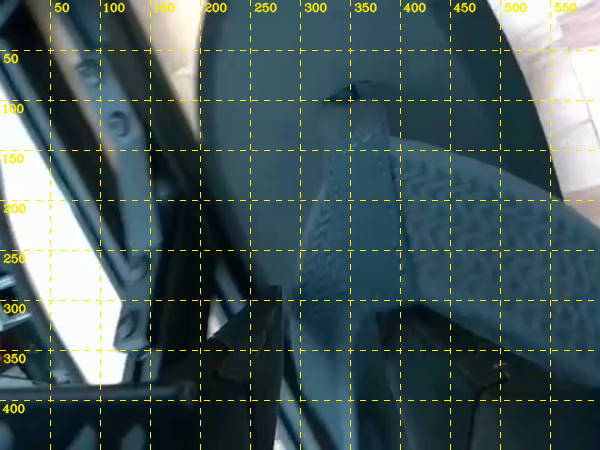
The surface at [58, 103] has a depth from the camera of 16.7 centimeters.
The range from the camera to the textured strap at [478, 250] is 8.6 centimeters.
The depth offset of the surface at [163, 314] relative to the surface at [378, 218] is 3.8 centimeters.
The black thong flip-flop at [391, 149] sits 9.0 centimeters from the camera.
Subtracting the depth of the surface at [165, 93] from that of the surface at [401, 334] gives -6.4 centimeters.
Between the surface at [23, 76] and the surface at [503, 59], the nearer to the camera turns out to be the surface at [503, 59].
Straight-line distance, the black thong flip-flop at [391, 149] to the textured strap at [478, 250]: 2.8 centimeters.
